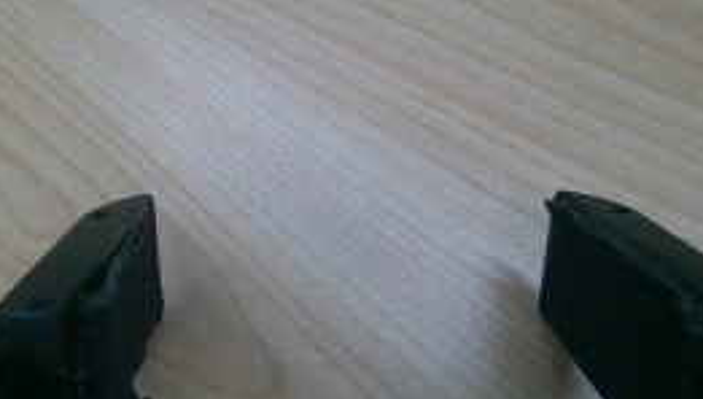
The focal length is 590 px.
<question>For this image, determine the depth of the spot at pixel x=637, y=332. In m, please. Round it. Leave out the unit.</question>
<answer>0.07</answer>
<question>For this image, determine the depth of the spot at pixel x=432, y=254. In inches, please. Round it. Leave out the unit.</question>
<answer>4</answer>
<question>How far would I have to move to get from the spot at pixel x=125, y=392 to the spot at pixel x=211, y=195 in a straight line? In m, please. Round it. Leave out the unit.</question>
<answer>0.05</answer>
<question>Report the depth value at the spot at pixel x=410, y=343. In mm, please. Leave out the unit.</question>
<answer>103</answer>
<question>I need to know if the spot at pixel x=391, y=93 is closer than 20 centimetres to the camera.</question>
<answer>yes</answer>
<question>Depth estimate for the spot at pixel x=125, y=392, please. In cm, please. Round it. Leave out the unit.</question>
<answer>7</answer>
